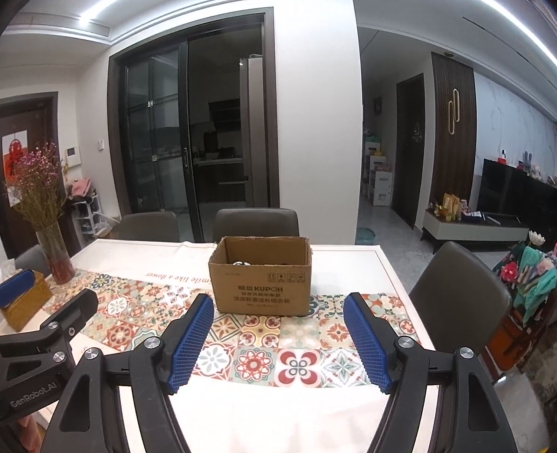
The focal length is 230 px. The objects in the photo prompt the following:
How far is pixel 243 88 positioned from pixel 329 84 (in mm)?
702

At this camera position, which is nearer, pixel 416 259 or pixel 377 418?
pixel 377 418

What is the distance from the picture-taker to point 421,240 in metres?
2.428

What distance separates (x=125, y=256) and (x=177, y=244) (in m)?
0.253

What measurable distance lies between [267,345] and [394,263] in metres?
1.959

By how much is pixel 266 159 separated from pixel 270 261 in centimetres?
118.6

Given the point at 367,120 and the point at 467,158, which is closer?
the point at 467,158

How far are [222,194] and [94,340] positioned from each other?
3.461 m

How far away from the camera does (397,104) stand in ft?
9.377

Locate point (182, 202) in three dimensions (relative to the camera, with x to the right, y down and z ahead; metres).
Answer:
(-0.858, -0.216, 1.916)

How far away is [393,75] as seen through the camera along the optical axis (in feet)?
9.050

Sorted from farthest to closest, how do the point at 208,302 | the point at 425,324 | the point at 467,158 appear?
1. the point at 467,158
2. the point at 425,324
3. the point at 208,302

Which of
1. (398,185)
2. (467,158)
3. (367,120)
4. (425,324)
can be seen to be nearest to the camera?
(425,324)

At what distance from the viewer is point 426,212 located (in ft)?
7.316

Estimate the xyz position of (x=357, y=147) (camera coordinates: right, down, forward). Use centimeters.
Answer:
(55.1, -55.8, 147.7)

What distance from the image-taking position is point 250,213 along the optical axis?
0.973 m

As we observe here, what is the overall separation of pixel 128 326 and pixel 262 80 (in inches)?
65.88

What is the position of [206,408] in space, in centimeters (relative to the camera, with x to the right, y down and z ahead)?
(-13.2, 32.8, 30.3)

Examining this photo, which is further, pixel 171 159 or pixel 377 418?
pixel 171 159

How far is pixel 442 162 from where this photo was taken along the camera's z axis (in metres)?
2.064

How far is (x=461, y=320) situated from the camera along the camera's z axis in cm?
43.5

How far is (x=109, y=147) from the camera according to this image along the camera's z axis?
161.3cm

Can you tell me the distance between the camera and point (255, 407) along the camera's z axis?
31.4 cm
